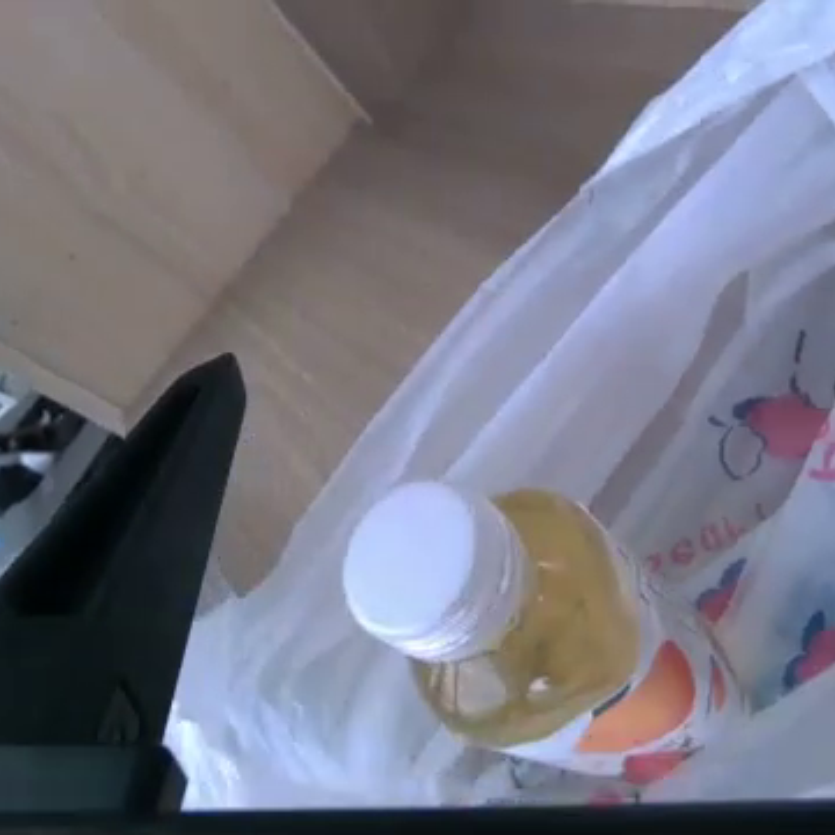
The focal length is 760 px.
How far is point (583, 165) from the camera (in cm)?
46.3
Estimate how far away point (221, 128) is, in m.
0.587
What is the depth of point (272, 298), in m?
0.586
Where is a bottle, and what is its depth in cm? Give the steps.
Location: (567, 664)
Opposite edges: (449, 727), (615, 546)
Size in the image = √((615 - 449)² + (727 - 546)²) = 246 px
Physical size ≈ 6.3 cm
Distance = focal length · physical size / size in the image = 760 · 6.3 / 246 = 19.5 cm
